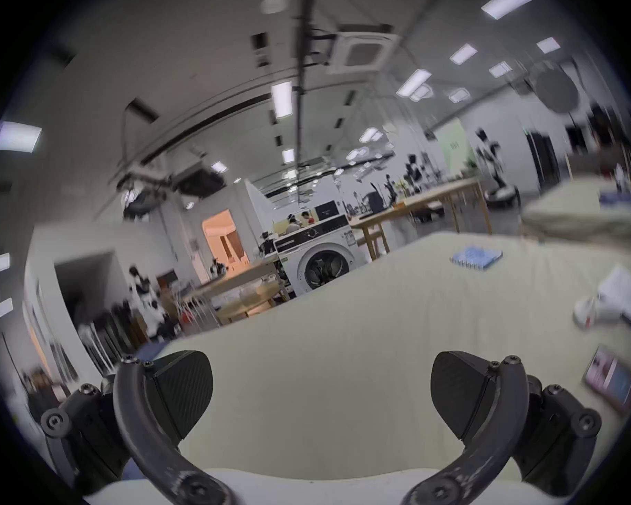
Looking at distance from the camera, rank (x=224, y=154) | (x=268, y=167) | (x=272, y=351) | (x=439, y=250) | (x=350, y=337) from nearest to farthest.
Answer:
(x=350, y=337), (x=272, y=351), (x=439, y=250), (x=224, y=154), (x=268, y=167)

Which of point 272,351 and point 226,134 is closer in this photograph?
point 272,351

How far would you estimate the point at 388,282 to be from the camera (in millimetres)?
698

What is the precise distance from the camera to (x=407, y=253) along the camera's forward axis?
900 mm

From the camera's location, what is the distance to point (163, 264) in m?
4.800

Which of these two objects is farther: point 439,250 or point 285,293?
point 285,293

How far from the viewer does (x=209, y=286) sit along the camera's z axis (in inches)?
59.60

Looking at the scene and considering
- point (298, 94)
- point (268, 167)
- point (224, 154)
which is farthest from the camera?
point (268, 167)

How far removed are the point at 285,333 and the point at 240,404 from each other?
30.5cm

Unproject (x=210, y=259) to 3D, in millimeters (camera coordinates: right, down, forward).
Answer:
(-3587, 220, 6123)

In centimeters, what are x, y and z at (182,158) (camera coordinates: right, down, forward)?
(-500.7, -352.2, 570.9)

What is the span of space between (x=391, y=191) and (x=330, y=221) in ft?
18.851

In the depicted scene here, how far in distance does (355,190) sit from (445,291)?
845.8 cm

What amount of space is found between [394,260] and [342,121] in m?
10.004

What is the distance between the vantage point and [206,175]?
186.89 inches

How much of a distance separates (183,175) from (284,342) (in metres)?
5.710

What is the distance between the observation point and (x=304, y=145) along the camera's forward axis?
28.723ft

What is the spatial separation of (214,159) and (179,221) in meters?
3.479

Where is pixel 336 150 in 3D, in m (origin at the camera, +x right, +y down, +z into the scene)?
(1.023, -5.066, 8.868)

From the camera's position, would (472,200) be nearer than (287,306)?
No

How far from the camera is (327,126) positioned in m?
8.511

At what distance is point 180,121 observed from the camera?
130.39 inches

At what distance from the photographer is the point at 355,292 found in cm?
73.6
